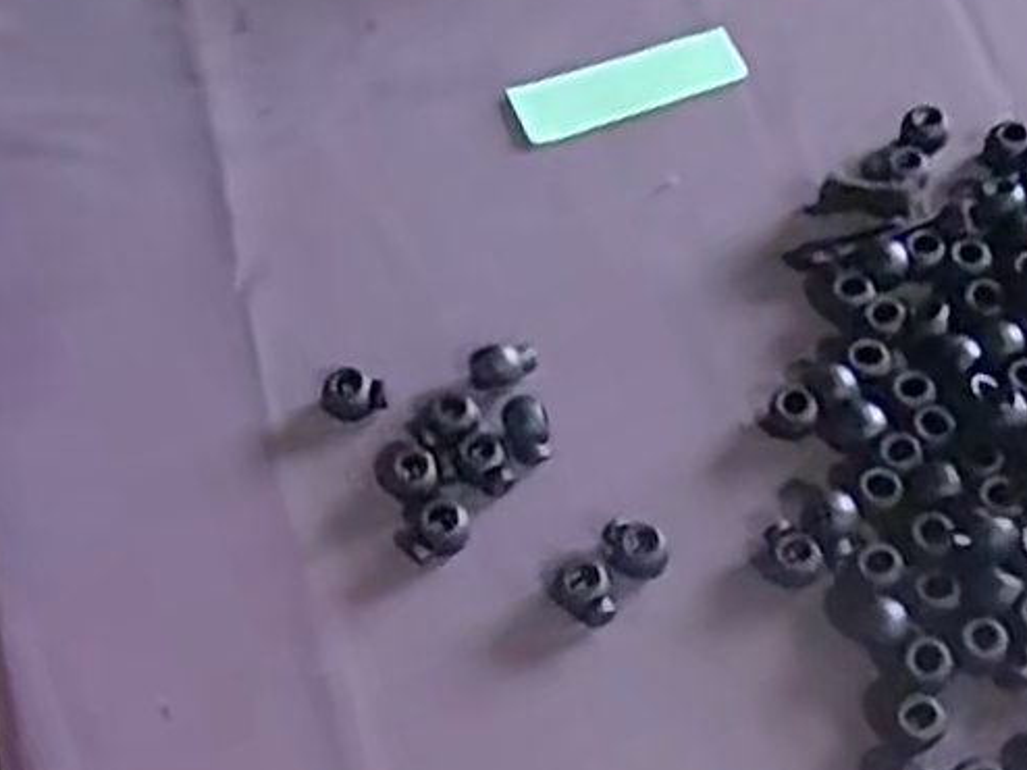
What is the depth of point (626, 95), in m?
0.46
